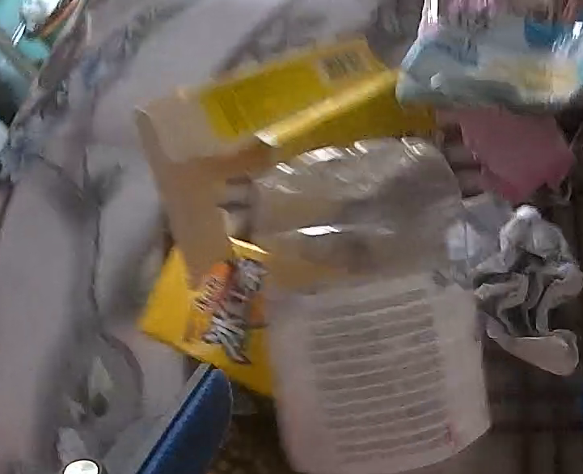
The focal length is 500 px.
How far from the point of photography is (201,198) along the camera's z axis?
18.7cm

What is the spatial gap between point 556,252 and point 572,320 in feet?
0.192

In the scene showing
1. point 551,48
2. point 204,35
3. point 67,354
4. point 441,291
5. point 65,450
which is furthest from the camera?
point 204,35

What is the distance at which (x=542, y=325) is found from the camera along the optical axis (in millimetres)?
150

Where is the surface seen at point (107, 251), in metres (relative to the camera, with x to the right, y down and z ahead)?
(-0.118, 0.009, 0.299)

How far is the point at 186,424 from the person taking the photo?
94mm

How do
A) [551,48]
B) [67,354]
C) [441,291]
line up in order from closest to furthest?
[441,291] → [551,48] → [67,354]

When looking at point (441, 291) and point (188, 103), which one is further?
point (188, 103)

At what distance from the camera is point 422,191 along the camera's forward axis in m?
0.134

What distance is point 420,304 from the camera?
12.6 centimetres

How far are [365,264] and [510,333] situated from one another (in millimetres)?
60

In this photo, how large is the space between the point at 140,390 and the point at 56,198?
172mm

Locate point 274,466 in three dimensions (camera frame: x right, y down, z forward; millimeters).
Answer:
(-11, 97, 198)

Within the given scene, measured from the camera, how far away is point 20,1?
1723 millimetres

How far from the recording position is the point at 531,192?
0.652 feet

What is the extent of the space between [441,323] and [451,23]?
0.140 m

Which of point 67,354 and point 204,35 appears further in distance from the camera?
point 204,35

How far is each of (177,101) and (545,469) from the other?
206mm

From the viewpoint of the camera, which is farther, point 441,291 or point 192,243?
point 192,243

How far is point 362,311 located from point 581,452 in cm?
12.2

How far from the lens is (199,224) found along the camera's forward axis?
0.189m

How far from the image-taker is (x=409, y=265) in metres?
0.129

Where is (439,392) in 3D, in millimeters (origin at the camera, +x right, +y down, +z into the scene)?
(38, 41, 122)
